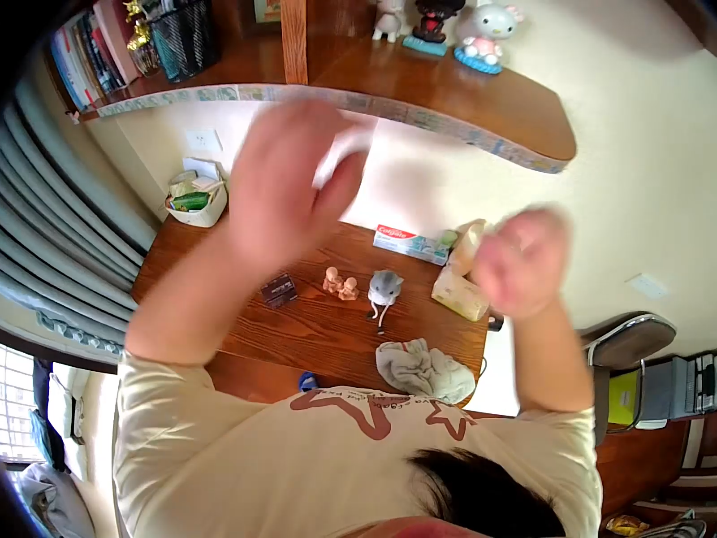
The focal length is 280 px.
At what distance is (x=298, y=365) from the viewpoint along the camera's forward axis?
0.635m

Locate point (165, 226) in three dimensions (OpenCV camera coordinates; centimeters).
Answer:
(-66.3, -15.4, 76.1)

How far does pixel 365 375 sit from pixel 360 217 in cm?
42.9

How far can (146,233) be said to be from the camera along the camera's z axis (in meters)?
0.756

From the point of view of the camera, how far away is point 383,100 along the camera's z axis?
19.9 cm

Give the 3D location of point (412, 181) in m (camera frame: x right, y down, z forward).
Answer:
(0.114, -0.190, 0.566)

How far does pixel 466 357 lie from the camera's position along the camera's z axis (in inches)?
25.60

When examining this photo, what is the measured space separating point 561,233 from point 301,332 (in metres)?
0.599

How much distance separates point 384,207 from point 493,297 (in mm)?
539

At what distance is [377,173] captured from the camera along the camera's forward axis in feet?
1.936

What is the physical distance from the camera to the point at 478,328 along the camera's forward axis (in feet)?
2.196

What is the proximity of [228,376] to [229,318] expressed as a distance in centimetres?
132.6

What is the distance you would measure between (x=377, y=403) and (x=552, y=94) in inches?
19.03

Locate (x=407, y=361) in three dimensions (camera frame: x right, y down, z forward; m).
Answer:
(0.111, 0.214, 0.603)

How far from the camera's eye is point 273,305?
0.669 metres

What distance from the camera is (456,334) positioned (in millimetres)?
665

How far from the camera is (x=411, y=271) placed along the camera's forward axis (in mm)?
737
